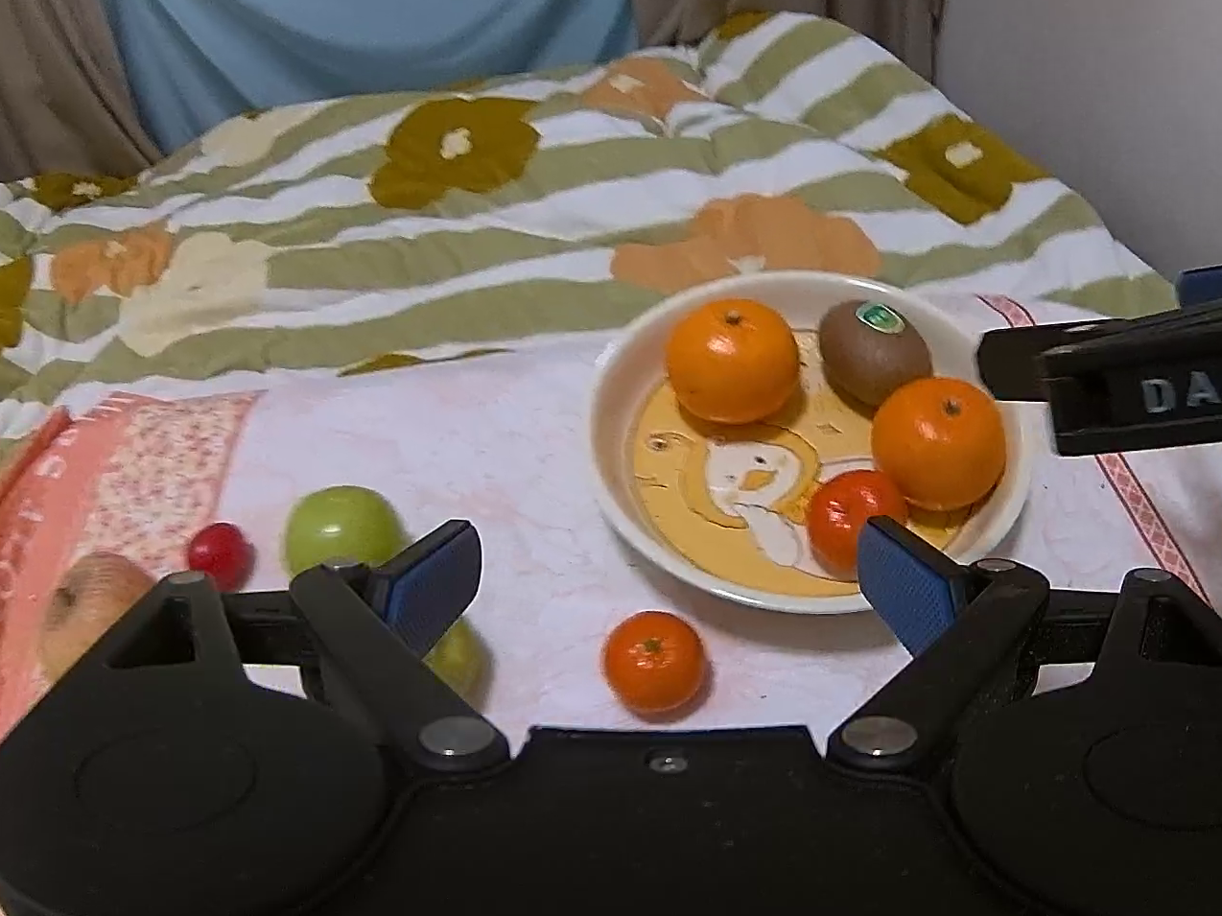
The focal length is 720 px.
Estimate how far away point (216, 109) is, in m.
1.31
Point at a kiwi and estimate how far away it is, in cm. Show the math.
Position in the image: (874, 353)
Endpoints: (825, 375), (910, 324)
Span in the image = √((910 - 825)² + (375 - 324)²) = 99 px
Physical span ≈ 4.8 cm
Distance from the camera = focal length × physical span / span in the image = 720 × 4.8 / 99 = 34.9 cm
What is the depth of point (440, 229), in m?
0.83
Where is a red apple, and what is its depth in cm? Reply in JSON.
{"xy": [219, 551], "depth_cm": 27.7}
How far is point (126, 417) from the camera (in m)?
0.38
